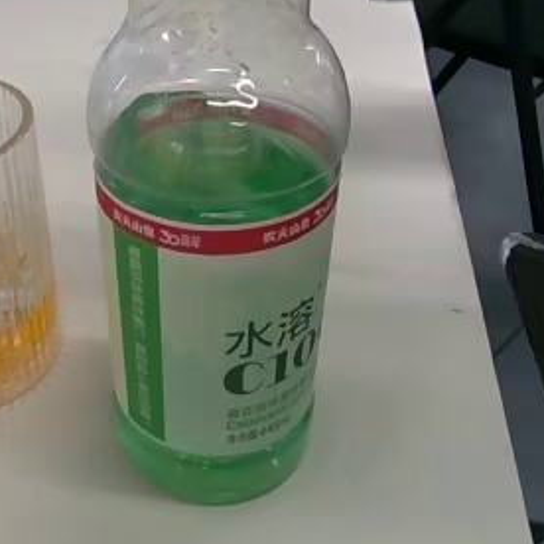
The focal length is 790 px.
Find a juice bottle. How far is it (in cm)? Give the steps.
Pixel: (217, 97)
Endpoints: (89, 115), (347, 115)
Apparent size = 347 − 89 = 258 px
Real size ≈ 5.9 cm
Distance from the camera = focal length × real size ÷ apparent size = 790 × 5.9 ÷ 258 = 18.1 cm
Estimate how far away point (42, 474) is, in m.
0.244
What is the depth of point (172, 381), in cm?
20.5
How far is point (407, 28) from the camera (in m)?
0.505
